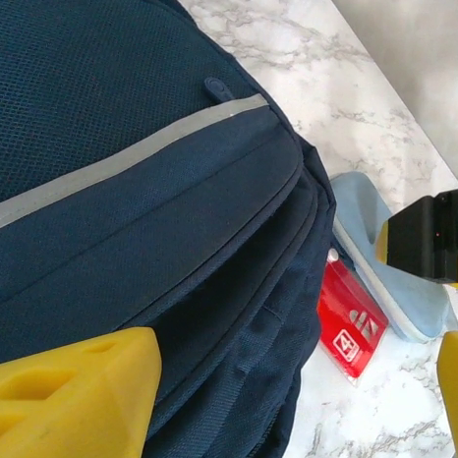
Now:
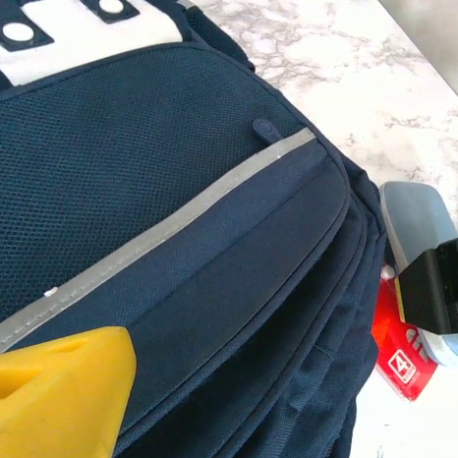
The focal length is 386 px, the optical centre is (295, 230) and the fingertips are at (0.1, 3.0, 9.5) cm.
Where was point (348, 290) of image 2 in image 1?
[299, 255]
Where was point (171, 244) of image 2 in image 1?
[110, 184]
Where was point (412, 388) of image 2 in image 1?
[355, 367]
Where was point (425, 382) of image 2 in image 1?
[366, 361]
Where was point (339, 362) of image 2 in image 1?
[288, 326]
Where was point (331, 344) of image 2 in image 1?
[281, 307]
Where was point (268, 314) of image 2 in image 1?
[219, 263]
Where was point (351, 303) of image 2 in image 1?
[301, 269]
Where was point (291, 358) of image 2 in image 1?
[243, 310]
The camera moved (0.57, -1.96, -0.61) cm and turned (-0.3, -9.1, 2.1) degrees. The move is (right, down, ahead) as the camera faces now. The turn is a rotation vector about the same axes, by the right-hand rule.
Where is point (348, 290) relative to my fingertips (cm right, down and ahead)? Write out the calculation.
Same point in image 1: (299, 255)
Lens distortion: small
Without the rotation = (299, 255) rotated by (0.3, 9.1, -2.1) degrees = (362, 252)
Parallax in y = 252 - 290 = -38 px
Pixels from centre = 252 - 230 = 22 px
Depth = (focal length * move down - pixels from centre * move ahead) / parallax = (386 * (-1.96) - 22 * (-0.61)) / (-38) = (-756.56 - (-13.42)) / (-38) = -743.14 / (-38) = 19.6 cm
Right of the camera = (x - centre x) * depth / focal length = (348 - 295) * 19.6 / 386 = 2.7 cm
Down from the camera = (y - centre y) * depth / focal length = (290 - 230) * 19.6 / 386 = 3.0 cm
From the fingertips = (right, down, depth) - fingertips = (2.7, 3.0, 19.6) - (0.1, 3.0, 9.5) = (2.6, 0.0, 10.1) cm
Between the fingers? no
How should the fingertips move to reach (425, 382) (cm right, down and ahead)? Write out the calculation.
Same point in image 1: (366, 361)
Lens distortion: small, but there's too little parallax to triangulate reliably
Estimated depth: about 30.9 cm
Right of the camera: about 10.5 cm
Down from the camera: about 12.3 cm
From the fingertips = (right, down, depth) - fingertips = (10.5, 12.3, 30.9) - (0.1, 3.0, 9.5) = (10.4, 9.3, 21.4) cm
Between the fingers? no
